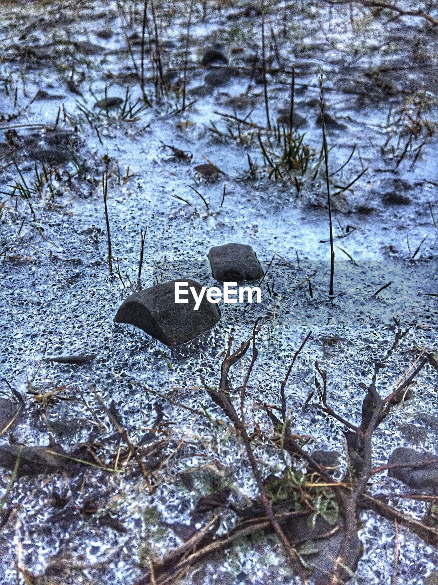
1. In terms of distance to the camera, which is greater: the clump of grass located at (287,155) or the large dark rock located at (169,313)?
The clump of grass
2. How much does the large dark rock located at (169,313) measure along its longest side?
Approximately 112 millimeters
